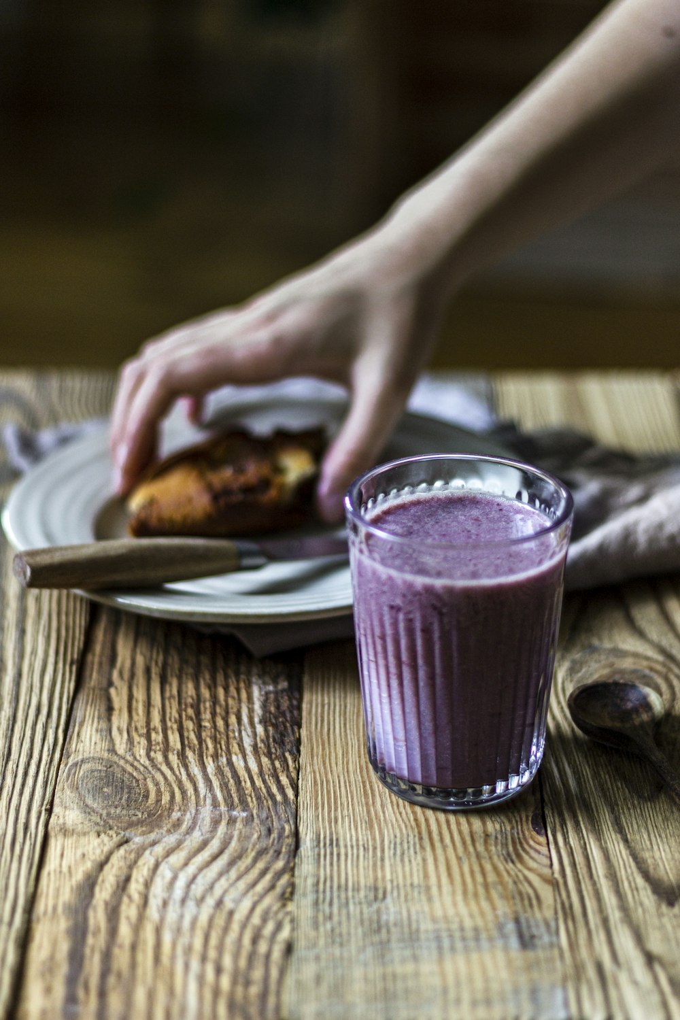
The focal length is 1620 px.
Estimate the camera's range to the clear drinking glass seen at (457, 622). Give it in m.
0.569 m
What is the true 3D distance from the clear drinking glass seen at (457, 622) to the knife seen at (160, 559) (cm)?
16.3 cm
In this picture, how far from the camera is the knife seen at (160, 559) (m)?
0.681 m
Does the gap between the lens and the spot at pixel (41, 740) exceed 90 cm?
nope
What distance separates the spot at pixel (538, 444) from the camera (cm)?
87.3 cm
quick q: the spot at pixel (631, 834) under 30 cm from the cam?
nope
